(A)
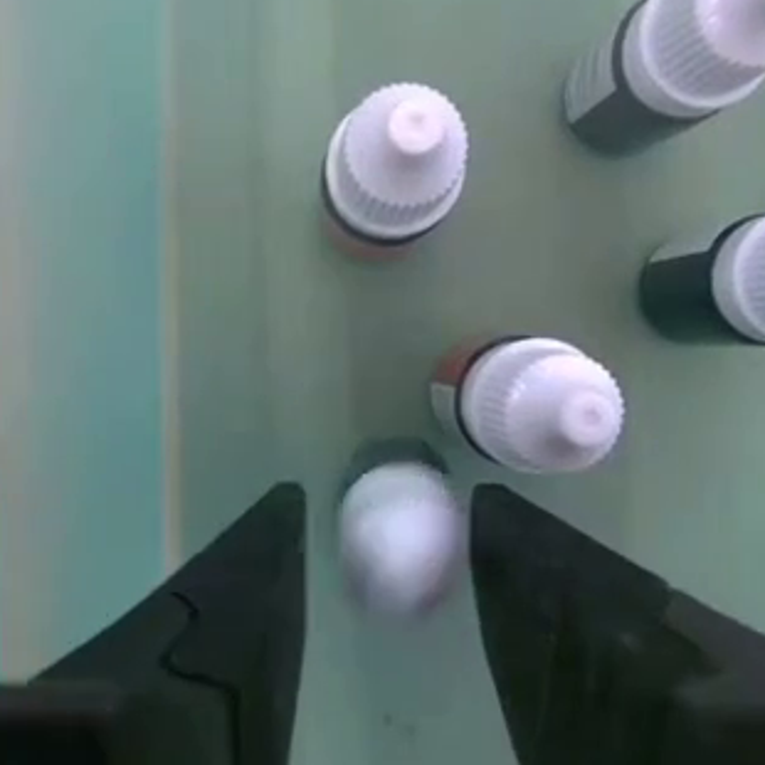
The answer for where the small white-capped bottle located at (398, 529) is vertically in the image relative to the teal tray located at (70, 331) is down.
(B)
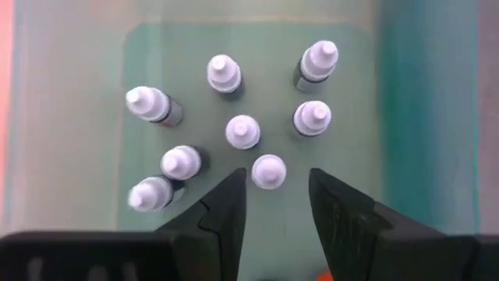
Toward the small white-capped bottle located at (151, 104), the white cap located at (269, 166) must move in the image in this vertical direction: up.
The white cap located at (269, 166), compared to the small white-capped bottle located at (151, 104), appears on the right side in the image.
